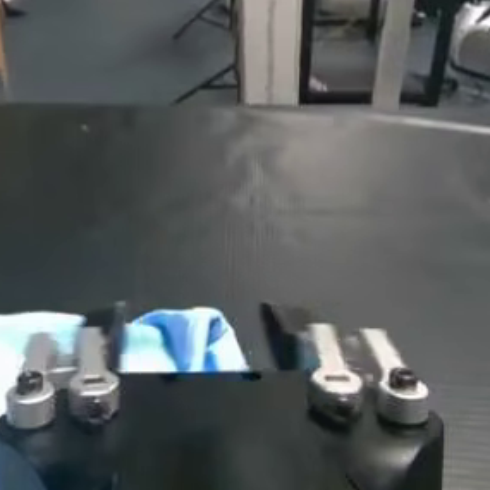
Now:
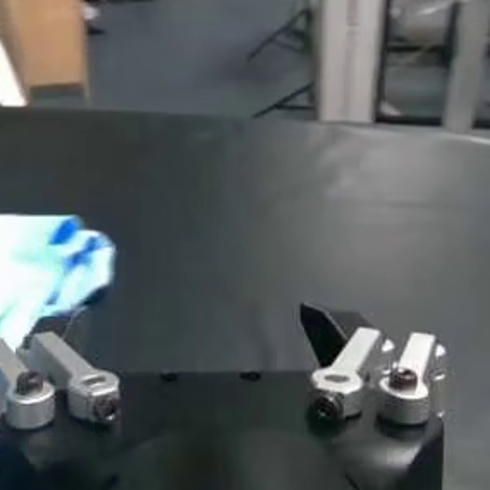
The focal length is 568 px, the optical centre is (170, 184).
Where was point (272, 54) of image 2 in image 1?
[198, 32]
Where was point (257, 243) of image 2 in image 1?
[130, 281]
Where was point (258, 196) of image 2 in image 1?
[140, 210]
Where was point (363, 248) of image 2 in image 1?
[274, 280]
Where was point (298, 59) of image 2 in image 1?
[224, 36]
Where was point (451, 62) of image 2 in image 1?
[376, 36]
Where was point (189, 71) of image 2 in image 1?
[114, 52]
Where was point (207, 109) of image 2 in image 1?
[133, 91]
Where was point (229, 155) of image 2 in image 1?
[109, 154]
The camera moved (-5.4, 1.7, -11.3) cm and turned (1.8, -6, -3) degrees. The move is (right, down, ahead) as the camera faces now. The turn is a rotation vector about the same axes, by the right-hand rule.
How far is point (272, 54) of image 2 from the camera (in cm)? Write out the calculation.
Match in image 1: (198, 32)
Lens distortion: small
Without the rotation = (198, 32) rotated by (-1.8, 6, 3) degrees = (265, 53)
Shift in x = 265 - 272 = -7 px, too small to triangulate
Depth by eye ~ 349.4 cm
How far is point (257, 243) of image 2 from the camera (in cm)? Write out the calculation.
Match in image 1: (130, 281)
Lens distortion: small
Without the rotation = (130, 281) rotated by (-1.8, 6, 3) degrees = (184, 299)
Shift in x = 184 - 257 = -73 px
Pixels from centre = 184 - 170 = 14 px
Depth = (focal length * move right - pixels from centre * move ahead) / shift = (568 * (-5.4) - 14 * (-11.3)) / (-73) = (-3067.2 - (-158.2)) / (-73) = -2909 / (-73) = 39.8 cm
